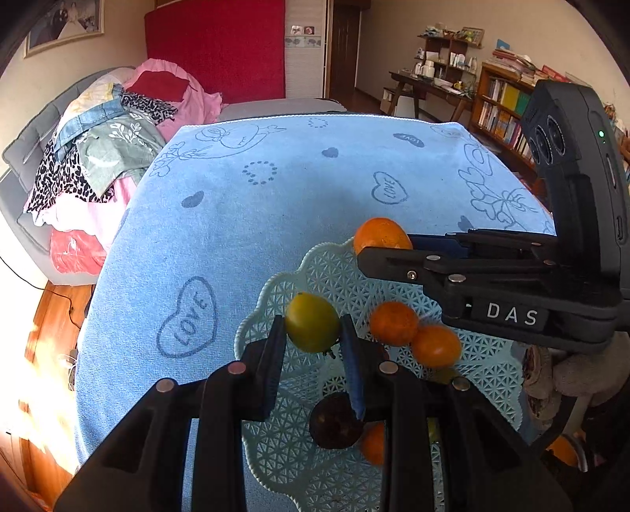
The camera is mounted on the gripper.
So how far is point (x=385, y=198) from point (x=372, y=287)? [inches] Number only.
6.6

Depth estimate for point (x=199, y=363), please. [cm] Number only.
16.7

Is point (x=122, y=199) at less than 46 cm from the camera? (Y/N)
N

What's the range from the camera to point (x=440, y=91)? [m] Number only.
1.396

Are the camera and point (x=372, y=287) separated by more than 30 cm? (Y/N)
N

